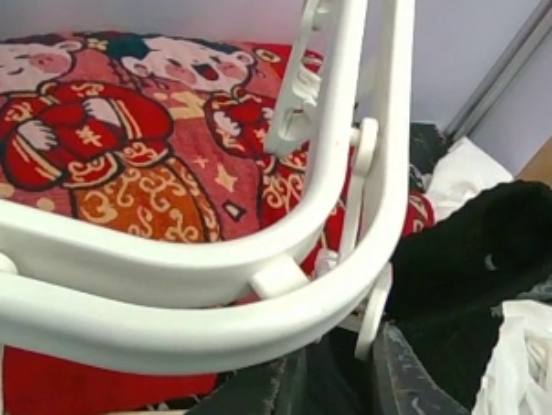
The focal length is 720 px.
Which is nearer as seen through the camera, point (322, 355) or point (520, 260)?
point (322, 355)

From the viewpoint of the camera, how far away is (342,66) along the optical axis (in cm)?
14.9

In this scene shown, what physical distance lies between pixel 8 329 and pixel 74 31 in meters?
0.589

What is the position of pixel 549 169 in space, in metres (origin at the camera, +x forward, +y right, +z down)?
(0.398, 0.157, -0.022)

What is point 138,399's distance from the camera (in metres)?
0.534

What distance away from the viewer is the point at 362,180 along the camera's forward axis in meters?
0.139

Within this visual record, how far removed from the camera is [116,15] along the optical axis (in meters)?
0.699

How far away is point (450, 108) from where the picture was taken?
1.068 m

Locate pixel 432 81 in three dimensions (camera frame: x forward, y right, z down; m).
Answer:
(0.995, 0.220, -0.177)

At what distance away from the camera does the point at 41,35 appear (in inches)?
24.67

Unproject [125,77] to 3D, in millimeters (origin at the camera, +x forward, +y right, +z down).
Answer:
(596, -120, -104)

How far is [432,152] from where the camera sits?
3.341 ft

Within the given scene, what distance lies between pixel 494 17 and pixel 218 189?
0.549 m

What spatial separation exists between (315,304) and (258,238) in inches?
0.54

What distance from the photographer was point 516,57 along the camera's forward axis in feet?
3.258

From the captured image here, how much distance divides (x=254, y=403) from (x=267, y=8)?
2.327 ft

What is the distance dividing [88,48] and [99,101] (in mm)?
72

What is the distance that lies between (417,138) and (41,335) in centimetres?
96.7

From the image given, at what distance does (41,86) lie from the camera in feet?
1.830

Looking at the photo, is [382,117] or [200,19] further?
[200,19]

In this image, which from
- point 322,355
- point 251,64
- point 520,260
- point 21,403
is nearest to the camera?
point 322,355

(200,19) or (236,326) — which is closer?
(236,326)

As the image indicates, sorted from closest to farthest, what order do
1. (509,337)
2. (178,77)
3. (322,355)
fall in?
(322,355), (178,77), (509,337)
